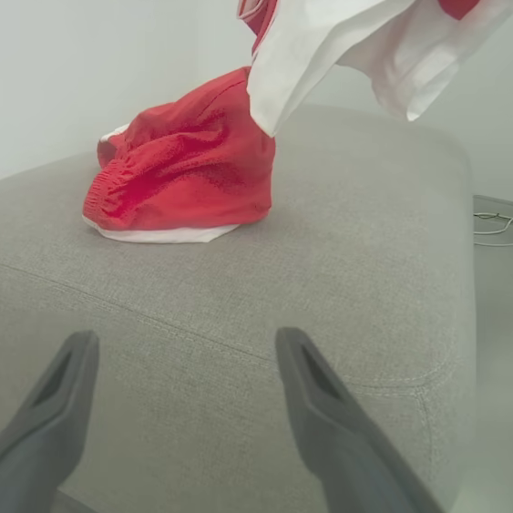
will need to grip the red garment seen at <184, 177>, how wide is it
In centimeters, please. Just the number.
10.9

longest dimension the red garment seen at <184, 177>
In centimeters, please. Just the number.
15.8

